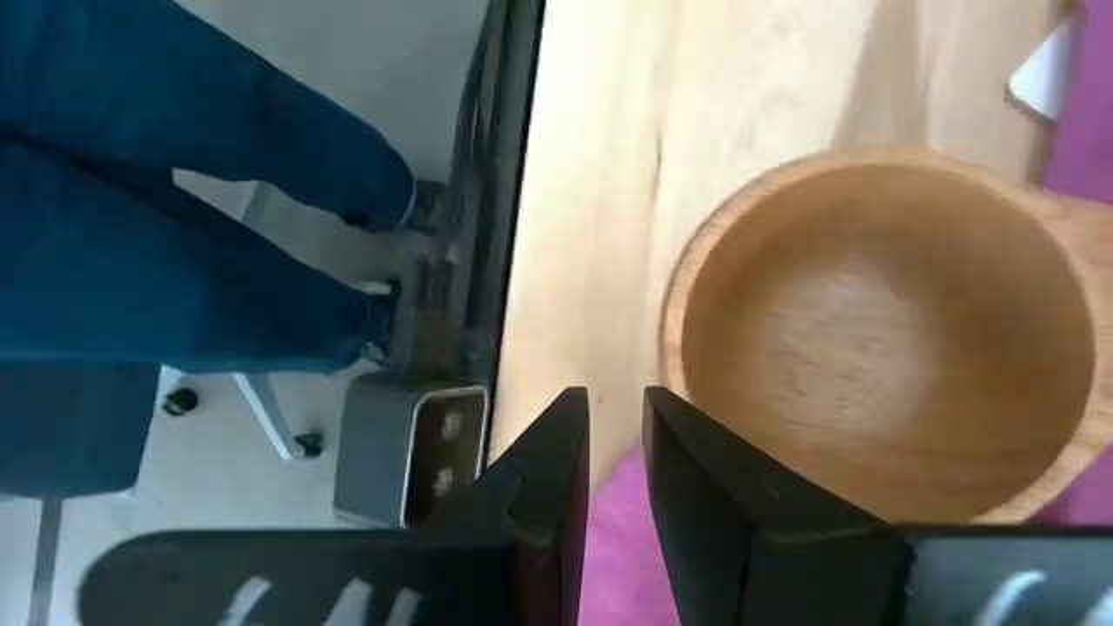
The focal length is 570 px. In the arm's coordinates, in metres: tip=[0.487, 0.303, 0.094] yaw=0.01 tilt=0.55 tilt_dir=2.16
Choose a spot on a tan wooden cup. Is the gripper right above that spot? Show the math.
Tan wooden cup: at (879, 331)
Going straight down, the gripper lands at: (681, 390)
Offset right in the image ≈ 0.061 m
Offset up in the image ≈ 0.018 m
Image right, in the arm's axes = (cos(yaw), sin(yaw)) = (cos(0.01), sin(0.01)) = (1.000, 0.010)
Image up, in the arm's axes = (-sin(yaw), cos(yaw)) = (-0.010, 1.000)
Move = offset right × image right + offset up × image up = 0.061 × (1.000, 0.010) + 0.018 × (-0.010, 1.000) = (0.061, 0.019) m
New position = tip + move = (0.487, 0.303) + (0.061, 0.019) = (0.548, 0.322) m
Distance to move = √(0.061² + 0.019²) = 0.064 m
Lined up (within 0.02 m)? 0.064 ≥ 0.02, so no
